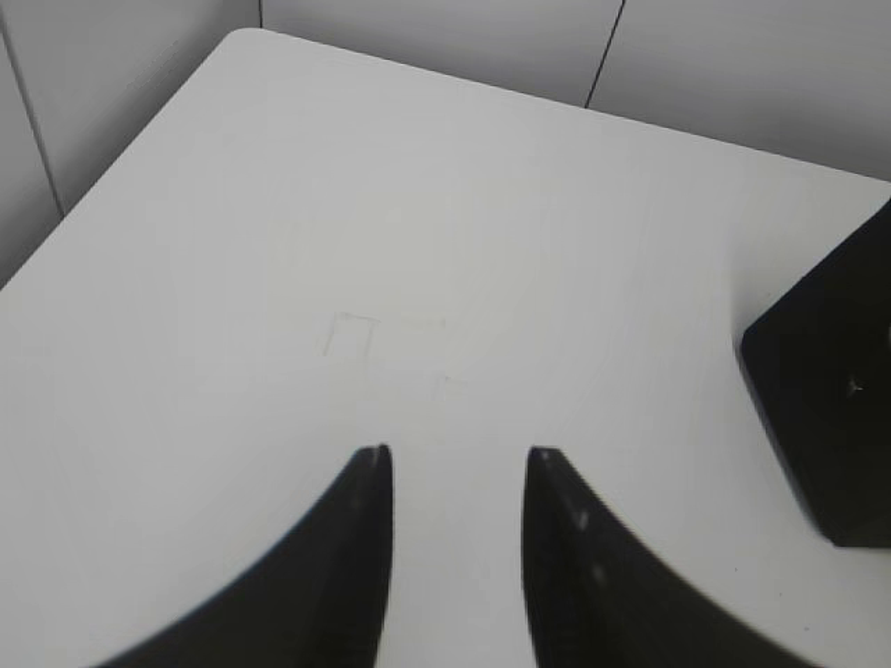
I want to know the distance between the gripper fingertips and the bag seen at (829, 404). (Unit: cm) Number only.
32.5

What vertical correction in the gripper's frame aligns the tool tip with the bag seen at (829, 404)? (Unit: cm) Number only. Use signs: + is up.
-10.3

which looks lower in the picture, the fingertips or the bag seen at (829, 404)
the fingertips

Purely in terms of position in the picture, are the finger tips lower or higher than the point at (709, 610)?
higher

